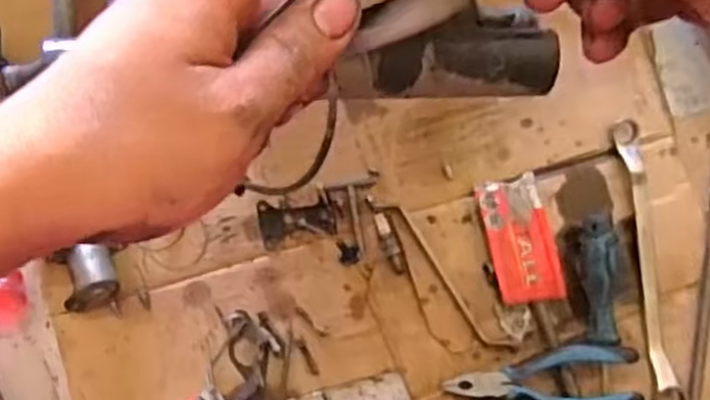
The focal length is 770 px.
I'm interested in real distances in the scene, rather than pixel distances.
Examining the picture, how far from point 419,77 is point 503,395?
36.3 cm

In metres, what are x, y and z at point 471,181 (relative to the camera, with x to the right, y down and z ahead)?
(0.100, -0.014, 0.756)

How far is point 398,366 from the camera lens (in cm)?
72.2

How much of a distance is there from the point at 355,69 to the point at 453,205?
0.323 metres

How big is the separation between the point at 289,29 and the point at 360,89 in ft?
0.718

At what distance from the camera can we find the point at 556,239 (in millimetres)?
757

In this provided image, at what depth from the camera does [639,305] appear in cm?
75.7

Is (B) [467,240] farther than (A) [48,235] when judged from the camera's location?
Yes

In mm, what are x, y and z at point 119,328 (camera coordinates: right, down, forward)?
(-220, 121, 685)

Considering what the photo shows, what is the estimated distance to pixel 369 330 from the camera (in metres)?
0.723

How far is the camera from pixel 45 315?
67.8 cm

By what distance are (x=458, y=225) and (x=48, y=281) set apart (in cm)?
38.6

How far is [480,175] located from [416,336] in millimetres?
161

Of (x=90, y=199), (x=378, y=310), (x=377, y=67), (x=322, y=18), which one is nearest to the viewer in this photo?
(x=90, y=199)

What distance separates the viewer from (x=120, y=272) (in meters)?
0.686

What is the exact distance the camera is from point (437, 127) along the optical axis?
0.754m

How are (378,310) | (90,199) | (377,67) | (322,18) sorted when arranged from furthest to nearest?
(378,310) > (377,67) > (322,18) > (90,199)

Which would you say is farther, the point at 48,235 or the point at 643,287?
the point at 643,287

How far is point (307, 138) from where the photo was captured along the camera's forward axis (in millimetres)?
738

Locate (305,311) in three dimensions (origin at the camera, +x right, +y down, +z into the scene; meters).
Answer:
(-0.049, 0.104, 0.711)

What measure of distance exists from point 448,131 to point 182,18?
1.849ft

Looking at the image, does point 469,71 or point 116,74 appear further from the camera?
point 469,71

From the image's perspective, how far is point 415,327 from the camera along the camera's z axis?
28.59 inches
